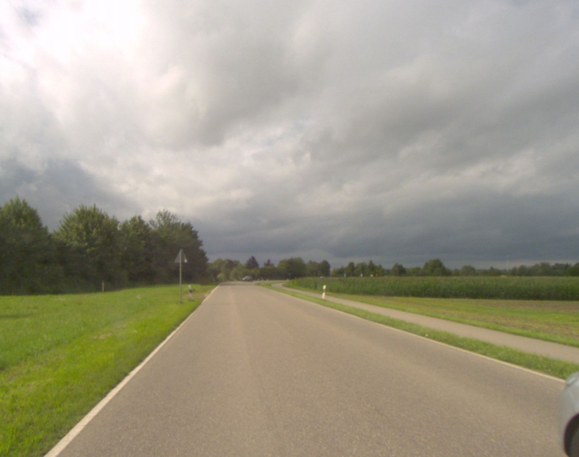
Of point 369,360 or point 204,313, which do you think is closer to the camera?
point 369,360

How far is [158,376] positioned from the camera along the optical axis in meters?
7.07

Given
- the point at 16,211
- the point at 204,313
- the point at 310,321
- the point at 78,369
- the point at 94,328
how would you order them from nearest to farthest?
the point at 78,369
the point at 94,328
the point at 310,321
the point at 204,313
the point at 16,211

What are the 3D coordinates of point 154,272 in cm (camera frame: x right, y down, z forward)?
(-2091, 658, 6491)

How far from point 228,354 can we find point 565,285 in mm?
61600

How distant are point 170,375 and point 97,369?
4.80 ft

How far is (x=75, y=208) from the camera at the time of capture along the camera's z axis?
52085mm

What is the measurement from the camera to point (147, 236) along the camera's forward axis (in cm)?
6603

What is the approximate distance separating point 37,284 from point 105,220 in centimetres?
1179

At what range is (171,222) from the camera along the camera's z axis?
238ft

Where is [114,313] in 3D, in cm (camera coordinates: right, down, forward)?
(-815, 387, 1919)

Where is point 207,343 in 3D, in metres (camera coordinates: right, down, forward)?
(-2.07, 2.82, 10.45)

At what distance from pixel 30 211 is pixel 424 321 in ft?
139

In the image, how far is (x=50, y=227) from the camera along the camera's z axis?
47.9m

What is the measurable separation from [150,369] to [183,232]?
68604mm

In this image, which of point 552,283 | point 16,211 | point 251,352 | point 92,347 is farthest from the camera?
point 552,283

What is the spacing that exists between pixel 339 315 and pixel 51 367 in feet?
40.0

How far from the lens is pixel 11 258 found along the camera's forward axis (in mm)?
42954

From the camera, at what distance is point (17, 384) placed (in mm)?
6695

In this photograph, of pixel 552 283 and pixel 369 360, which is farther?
pixel 552 283

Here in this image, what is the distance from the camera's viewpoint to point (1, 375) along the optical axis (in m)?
7.42

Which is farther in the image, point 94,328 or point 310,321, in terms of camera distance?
point 310,321

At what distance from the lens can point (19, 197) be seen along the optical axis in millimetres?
45945
